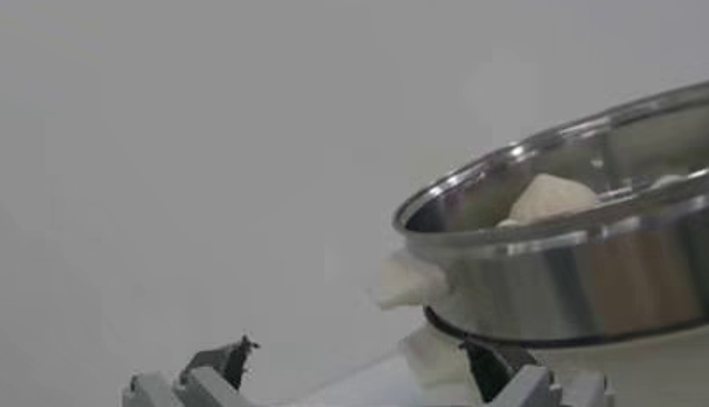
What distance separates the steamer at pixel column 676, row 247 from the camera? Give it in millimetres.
about 294 millimetres
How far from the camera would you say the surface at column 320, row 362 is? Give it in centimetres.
about 71.4 centimetres
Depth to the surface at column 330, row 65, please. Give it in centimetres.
about 66.0 centimetres
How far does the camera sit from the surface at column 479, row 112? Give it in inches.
about 27.5 inches
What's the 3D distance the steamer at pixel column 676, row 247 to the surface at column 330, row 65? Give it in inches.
about 17.7 inches
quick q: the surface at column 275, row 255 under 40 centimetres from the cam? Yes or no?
no
